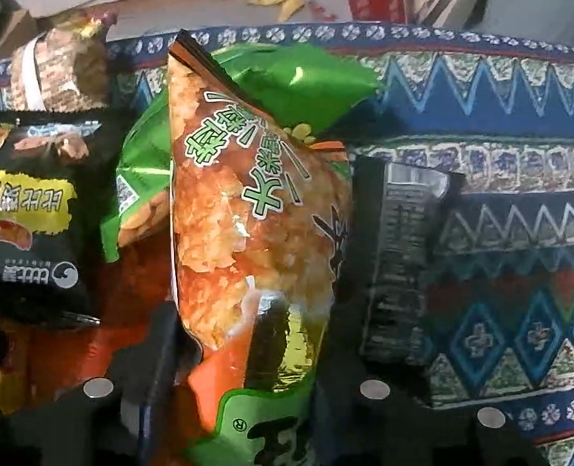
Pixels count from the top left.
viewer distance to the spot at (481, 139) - 18.6 cm
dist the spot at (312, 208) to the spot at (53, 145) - 12.3 cm
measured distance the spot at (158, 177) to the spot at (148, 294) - 4.4 cm
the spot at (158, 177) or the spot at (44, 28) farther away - The spot at (44, 28)
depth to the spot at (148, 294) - 13.9 cm
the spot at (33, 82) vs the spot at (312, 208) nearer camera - The spot at (312, 208)
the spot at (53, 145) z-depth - 14.8 cm
